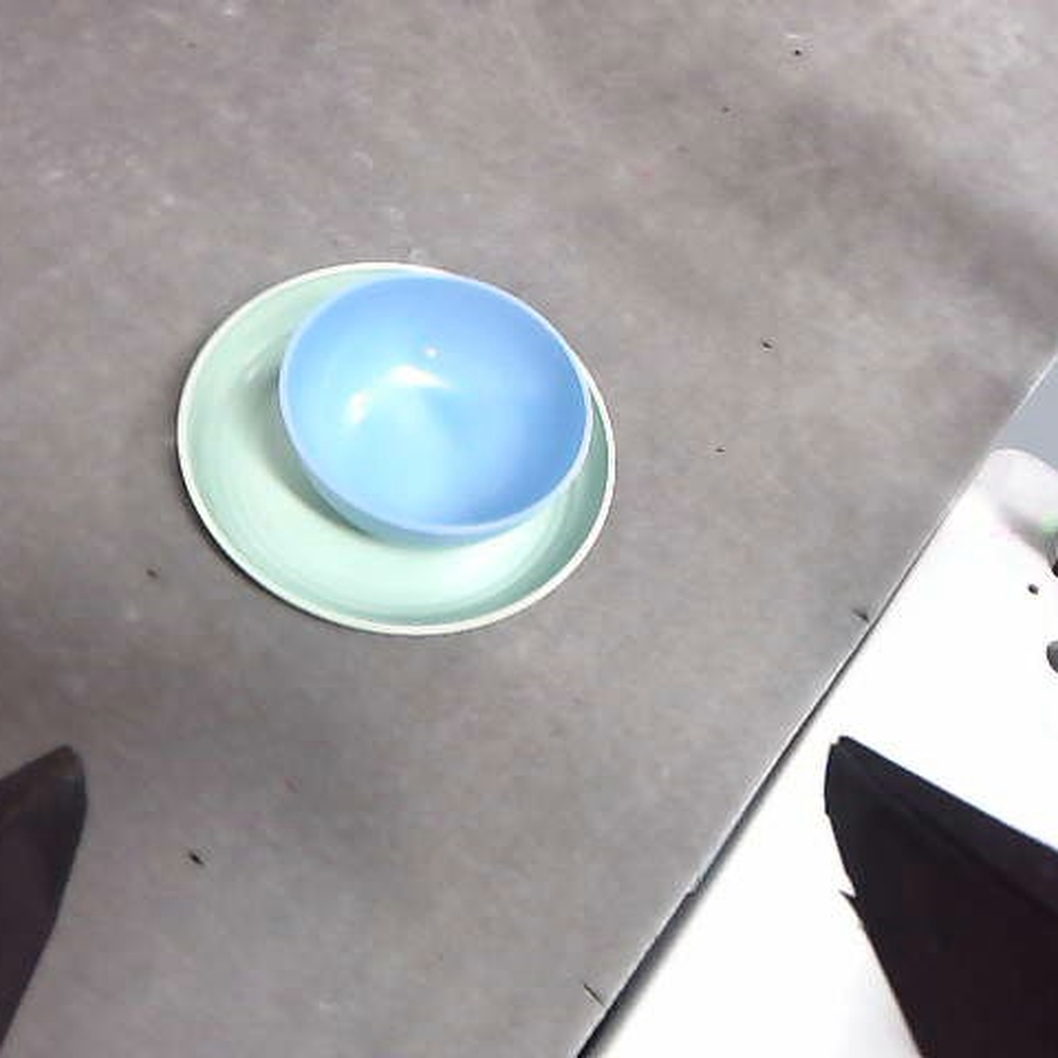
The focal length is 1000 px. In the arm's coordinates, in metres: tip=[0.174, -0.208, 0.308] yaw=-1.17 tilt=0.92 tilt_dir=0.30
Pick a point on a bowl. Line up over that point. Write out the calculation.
Bowl: pixel (437, 402)
Going straight down, the gripper lands at: (366, 1025)
Error right in the image ≈ 0.022 m
Error up in the image ≈ 0.269 m
Image right, in the arm's axes = (cos(yaw), sin(yaw)) = (cos(-1.17), sin(-1.17)) = (0.390, -0.921)
Image up, in the arm's axes = (-sin(yaw), cos(yaw)) = (0.921, 0.390)
Move = error right · image right + error up · image up = 0.022 · (0.390, -0.921) + 0.269 · (0.921, 0.390) = (0.256, 0.085) m
New position = tip + move = (0.174, -0.208) + (0.256, 0.085) = (0.430, -0.123) m
Length of the move = √(0.256² + 0.085²) = 0.270 m
Lined up before the move (within 0.02 m)? 0.270 ≥ 0.02, so no
